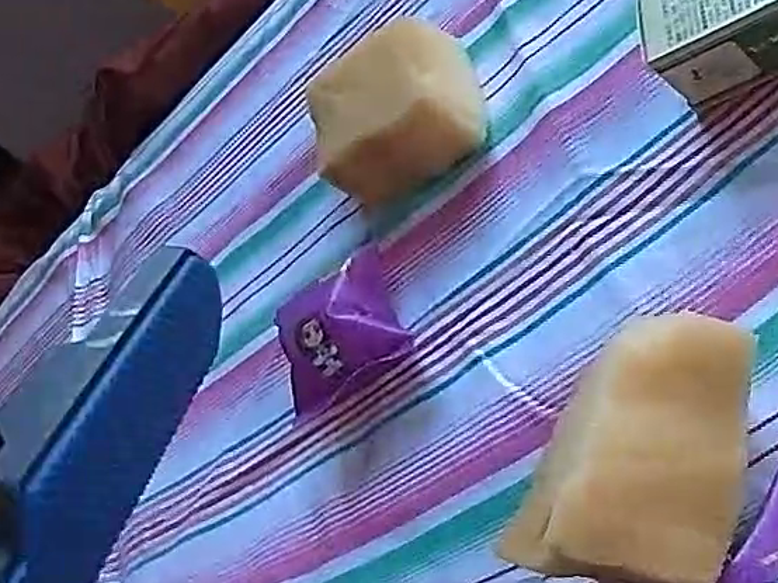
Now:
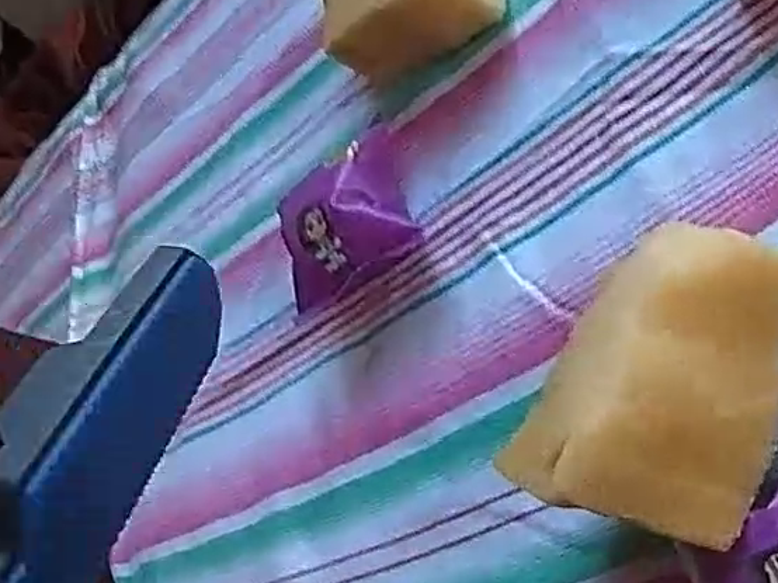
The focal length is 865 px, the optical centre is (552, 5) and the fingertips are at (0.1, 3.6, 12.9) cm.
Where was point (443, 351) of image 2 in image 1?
[432, 449]
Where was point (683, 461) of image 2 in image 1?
[664, 513]
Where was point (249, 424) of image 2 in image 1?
[248, 522]
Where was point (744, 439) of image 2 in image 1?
[719, 494]
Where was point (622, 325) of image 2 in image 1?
[602, 401]
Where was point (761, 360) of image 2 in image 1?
[730, 429]
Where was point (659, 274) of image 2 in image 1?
[635, 352]
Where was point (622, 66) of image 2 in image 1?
[594, 185]
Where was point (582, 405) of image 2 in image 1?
[569, 470]
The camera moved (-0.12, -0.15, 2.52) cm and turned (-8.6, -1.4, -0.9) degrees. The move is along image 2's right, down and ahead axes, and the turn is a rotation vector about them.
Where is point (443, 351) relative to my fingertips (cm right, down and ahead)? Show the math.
In image 1: (432, 449)
Lens distortion: too large to triangulate
Depth ≈ 24.7 cm
Right of the camera ≈ -3.3 cm
Down from the camera ≈ 10.6 cm
From the fingertips = (right, down, depth) - fingertips = (-3.3, 10.6, 24.7) - (0.1, 3.6, 12.9) = (-3.4, 7.0, 11.8) cm
Between the fingers? no
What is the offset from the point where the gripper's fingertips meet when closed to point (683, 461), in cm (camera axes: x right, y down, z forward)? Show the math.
In image 1: (664, 513)
Lens distortion: too large to triangulate
Depth ≈ 13.9 cm
Right of the camera ≈ 2.4 cm
Down from the camera ≈ 8.2 cm
From the fingertips = (right, down, depth) - fingertips = (2.4, 8.2, 13.9) - (0.1, 3.6, 12.9) = (2.3, 4.6, 1.0) cm
Between the fingers? no
